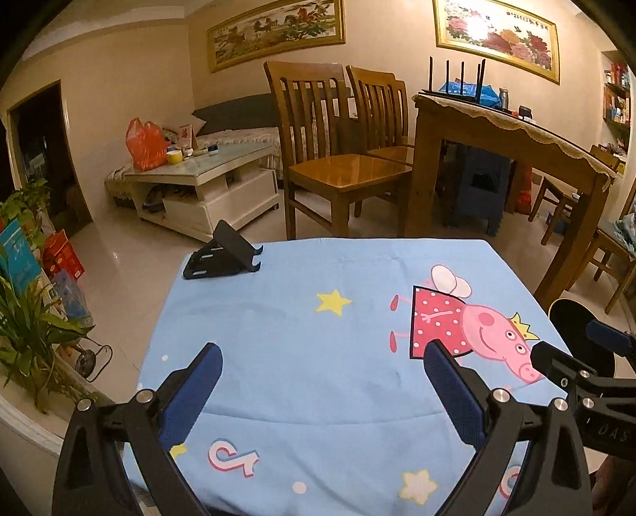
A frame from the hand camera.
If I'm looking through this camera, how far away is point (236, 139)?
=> Close to 1.95 m.
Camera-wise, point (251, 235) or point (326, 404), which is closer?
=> Should be point (326, 404).
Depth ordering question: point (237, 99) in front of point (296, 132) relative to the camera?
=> Nope
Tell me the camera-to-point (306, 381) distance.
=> 0.25 m or so.
